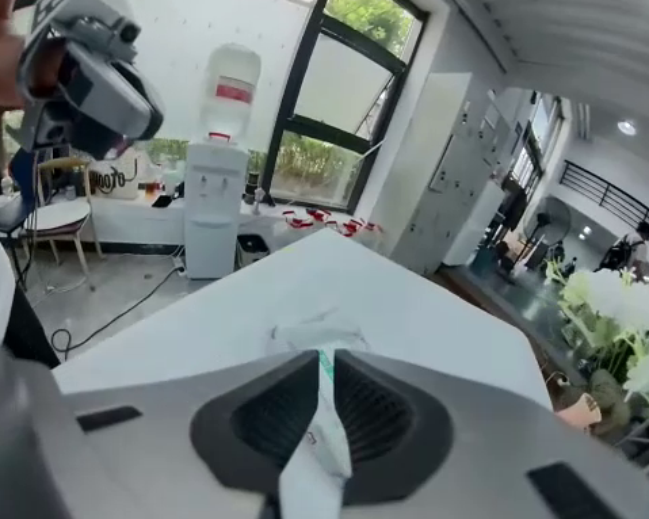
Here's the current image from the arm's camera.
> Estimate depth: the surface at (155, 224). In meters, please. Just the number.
1.10
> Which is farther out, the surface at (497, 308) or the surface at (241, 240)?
surface at (497, 308)
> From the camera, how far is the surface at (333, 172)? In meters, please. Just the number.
1.90
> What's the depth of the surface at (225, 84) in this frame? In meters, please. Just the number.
0.69
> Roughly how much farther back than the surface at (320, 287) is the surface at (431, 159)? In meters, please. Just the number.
0.88
